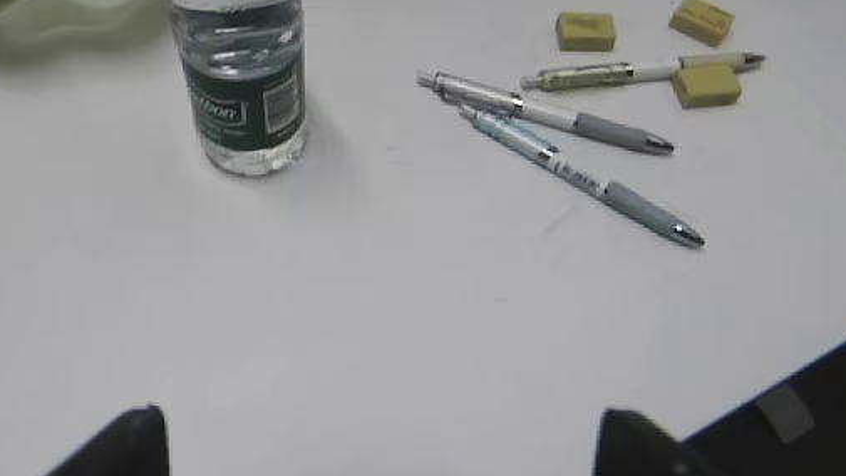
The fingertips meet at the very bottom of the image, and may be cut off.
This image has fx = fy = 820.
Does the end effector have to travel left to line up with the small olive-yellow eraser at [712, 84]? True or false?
false
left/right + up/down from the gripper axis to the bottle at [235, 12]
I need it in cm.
5.6cm to the left; 3.9cm up
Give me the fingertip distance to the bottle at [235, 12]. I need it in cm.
26.4cm
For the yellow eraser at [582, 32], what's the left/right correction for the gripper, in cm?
12.8cm to the right
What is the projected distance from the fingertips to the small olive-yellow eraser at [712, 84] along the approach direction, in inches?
14.9in
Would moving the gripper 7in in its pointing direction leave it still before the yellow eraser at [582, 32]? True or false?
true
